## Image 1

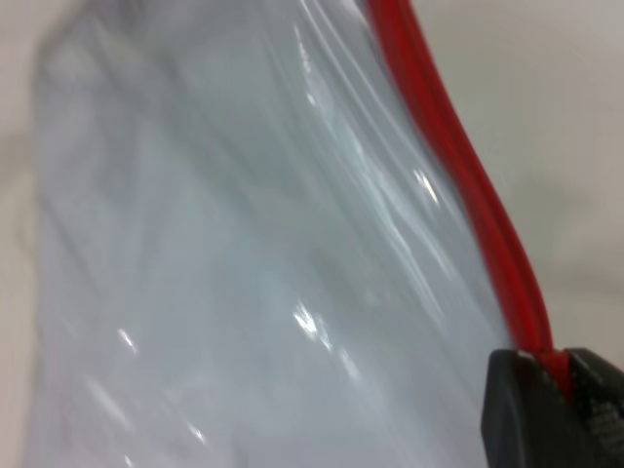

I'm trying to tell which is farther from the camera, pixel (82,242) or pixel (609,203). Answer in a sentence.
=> Pixel (82,242) is further away.
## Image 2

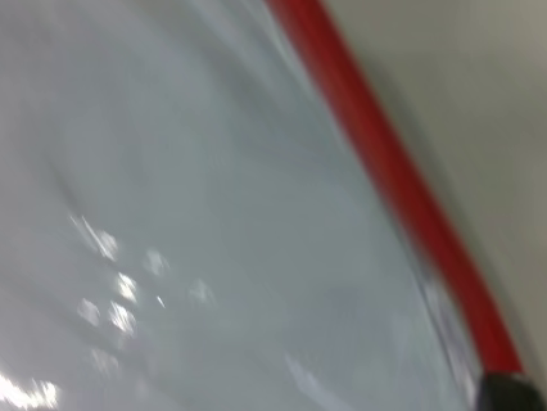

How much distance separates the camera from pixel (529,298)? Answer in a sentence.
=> Its depth is about 19.8 cm.
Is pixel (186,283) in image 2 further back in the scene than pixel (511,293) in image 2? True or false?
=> True.
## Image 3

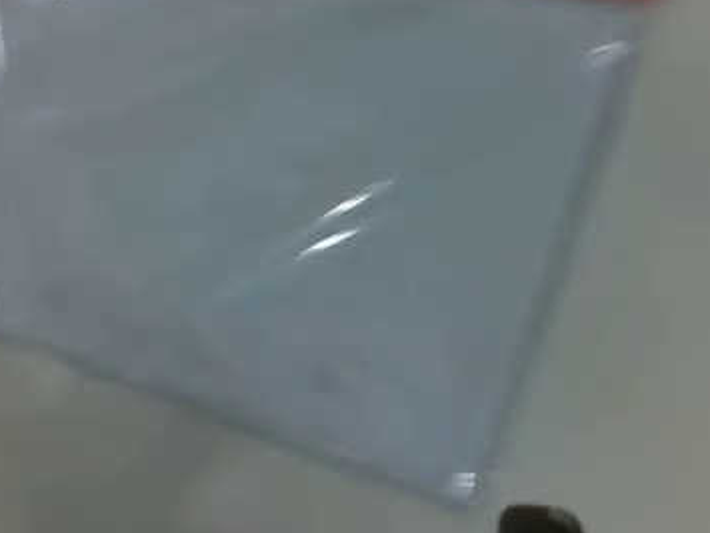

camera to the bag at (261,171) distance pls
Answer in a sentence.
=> It's about 51.8 cm away.
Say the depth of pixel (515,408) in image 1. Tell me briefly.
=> Roughly 11.8 cm.
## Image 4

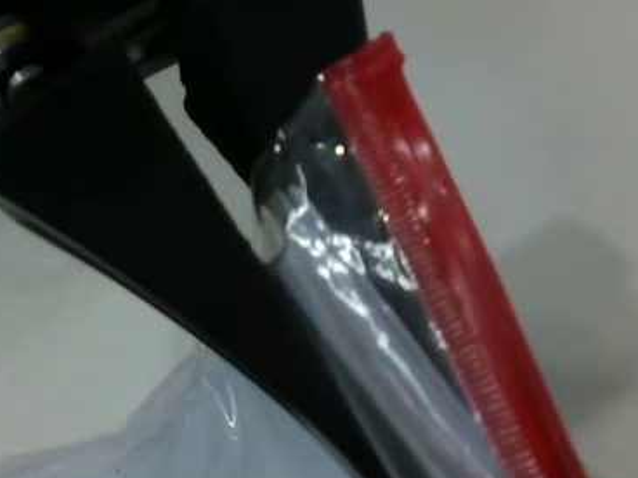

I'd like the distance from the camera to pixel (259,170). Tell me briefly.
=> Roughly 13.5 cm from the viewpoint.
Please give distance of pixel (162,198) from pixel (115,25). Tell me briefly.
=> About 3.1 cm.
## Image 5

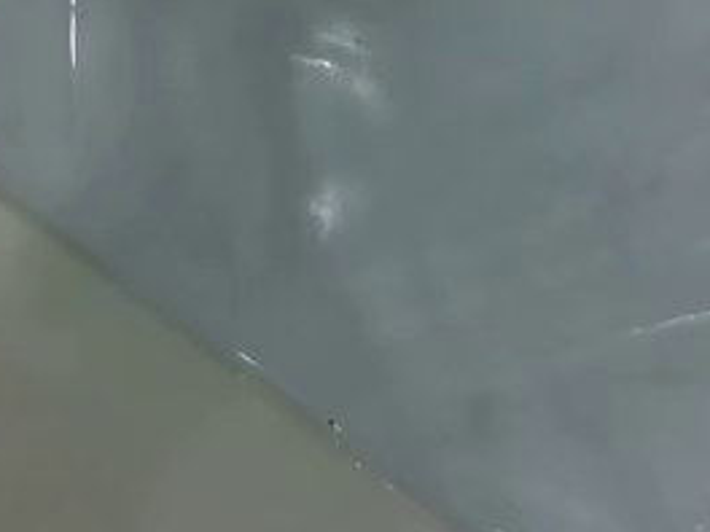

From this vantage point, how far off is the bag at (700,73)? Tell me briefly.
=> Somewhere near 35.7 cm.
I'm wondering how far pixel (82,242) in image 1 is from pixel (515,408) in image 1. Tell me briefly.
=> Estimated: 24.3 cm.
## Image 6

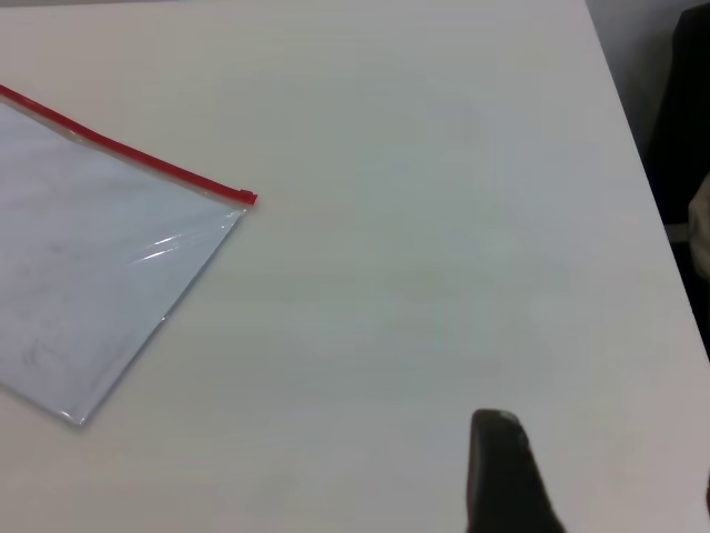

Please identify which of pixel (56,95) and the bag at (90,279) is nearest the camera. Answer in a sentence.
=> It looks like the bag at (90,279) is nearer.
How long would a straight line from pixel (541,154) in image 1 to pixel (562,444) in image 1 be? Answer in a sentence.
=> It's about 16.7 cm.
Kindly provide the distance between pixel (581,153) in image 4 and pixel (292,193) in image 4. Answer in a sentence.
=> It's about 18.4 cm.
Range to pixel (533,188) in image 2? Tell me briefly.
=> About 20.4 cm from the camera.
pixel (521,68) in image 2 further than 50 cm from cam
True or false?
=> False.
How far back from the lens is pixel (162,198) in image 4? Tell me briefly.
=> About 13.0 cm.
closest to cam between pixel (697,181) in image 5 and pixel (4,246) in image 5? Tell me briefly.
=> Looks like pixel (697,181) in image 5.
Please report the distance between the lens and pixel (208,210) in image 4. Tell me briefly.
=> 13.1 cm.
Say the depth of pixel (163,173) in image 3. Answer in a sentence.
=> The camera is 53.2 cm from pixel (163,173) in image 3.
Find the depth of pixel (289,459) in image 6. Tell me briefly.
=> Somewhere near 47.3 cm.
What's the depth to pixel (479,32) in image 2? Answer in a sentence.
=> That's 21.3 cm.
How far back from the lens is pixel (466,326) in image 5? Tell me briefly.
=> 36.6 cm or so.
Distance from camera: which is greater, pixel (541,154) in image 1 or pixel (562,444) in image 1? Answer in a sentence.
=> Pixel (541,154) in image 1 is further.
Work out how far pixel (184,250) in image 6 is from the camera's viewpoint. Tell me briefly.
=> About 56.6 cm.
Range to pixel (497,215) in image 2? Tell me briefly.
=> About 20.5 cm from the camera.
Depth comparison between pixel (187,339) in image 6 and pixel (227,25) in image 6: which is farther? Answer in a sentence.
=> Pixel (227,25) in image 6, it's more distant.
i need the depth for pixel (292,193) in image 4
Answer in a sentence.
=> I'd estimate 13.0 cm.
